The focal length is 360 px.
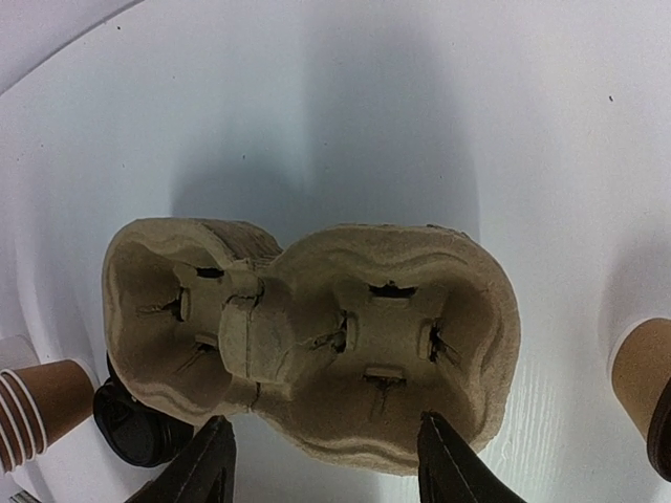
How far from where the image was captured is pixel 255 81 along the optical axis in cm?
24.2

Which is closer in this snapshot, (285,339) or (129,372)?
(285,339)

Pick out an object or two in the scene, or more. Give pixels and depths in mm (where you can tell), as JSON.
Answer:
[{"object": "brown cup", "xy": [642, 375]}, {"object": "pulp cup carrier", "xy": [315, 335], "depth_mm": 158}]

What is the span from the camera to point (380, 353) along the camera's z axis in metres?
0.17

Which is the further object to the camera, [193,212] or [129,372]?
[193,212]

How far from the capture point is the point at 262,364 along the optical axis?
0.14m

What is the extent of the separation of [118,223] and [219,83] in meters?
0.15

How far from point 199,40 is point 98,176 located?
0.515 ft

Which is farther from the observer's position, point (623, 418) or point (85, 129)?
point (85, 129)

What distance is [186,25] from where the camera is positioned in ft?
0.84

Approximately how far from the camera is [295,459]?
25.5cm

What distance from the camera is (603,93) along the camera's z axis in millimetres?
179

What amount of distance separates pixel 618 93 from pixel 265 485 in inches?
16.21

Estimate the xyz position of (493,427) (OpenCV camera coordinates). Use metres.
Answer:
(0.066, 0.070, 0.122)

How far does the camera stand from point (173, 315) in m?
0.21

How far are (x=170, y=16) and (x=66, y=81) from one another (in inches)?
6.25

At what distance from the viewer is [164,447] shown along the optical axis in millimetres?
246

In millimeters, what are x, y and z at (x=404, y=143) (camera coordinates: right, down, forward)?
(48, -70, 219)
